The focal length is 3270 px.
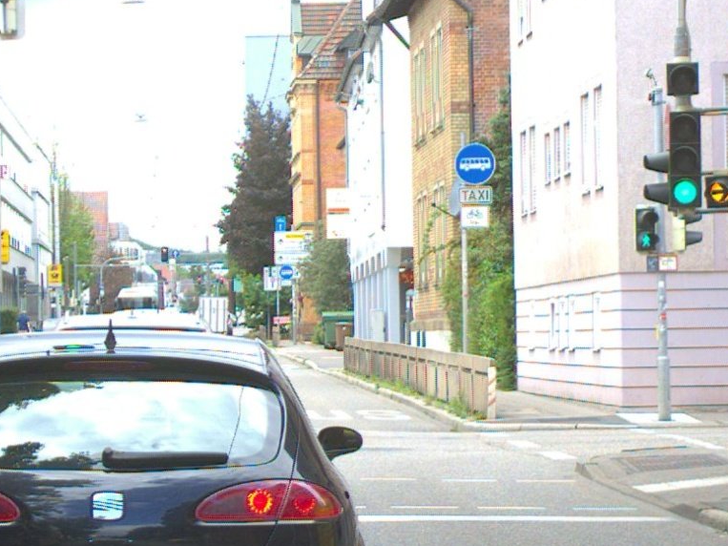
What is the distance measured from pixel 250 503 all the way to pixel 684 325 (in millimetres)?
32966

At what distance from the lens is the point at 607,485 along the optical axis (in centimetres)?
2891

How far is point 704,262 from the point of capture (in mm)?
41450

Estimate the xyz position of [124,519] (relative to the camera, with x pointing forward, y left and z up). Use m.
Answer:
(10.08, 0.74, -0.76)

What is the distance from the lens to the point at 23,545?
1012cm

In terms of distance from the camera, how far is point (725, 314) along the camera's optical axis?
4284cm

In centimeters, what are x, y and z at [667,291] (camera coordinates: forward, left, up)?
(4282, -396, -25)

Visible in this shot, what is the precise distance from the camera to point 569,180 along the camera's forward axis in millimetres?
51571

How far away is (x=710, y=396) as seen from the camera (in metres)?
42.8

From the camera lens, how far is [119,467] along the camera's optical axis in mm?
10288

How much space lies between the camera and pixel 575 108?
2000 inches

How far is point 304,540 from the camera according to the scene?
400 inches

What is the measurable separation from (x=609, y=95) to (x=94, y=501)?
36642 mm

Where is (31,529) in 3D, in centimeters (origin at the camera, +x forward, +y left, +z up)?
(1014, 104, -79)
